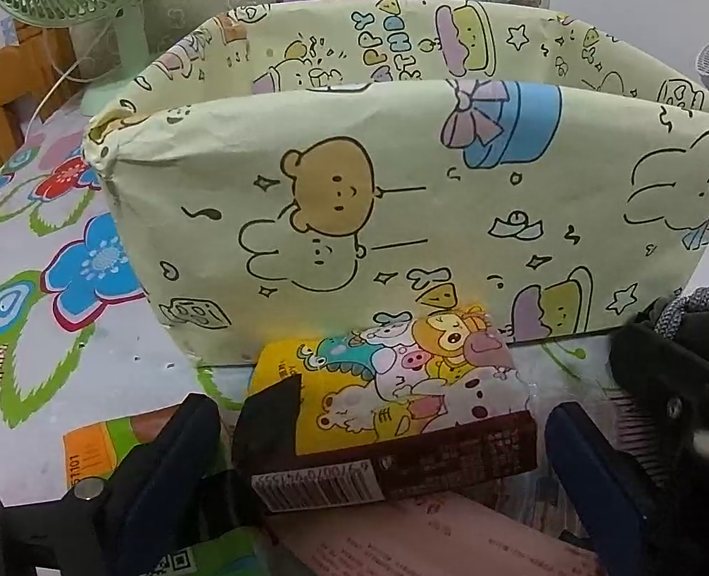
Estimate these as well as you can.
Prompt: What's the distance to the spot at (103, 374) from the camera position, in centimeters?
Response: Close to 15.4 cm.

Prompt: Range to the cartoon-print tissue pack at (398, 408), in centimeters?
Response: It's about 9.7 cm away.

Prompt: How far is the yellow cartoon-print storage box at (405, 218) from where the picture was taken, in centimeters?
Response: Approximately 10.2 cm.

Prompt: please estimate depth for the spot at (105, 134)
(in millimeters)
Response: 81 mm from the camera.

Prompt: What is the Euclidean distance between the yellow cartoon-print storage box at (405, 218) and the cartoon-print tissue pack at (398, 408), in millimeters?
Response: Somewhere around 45 mm.

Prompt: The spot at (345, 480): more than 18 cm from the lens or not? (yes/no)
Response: no

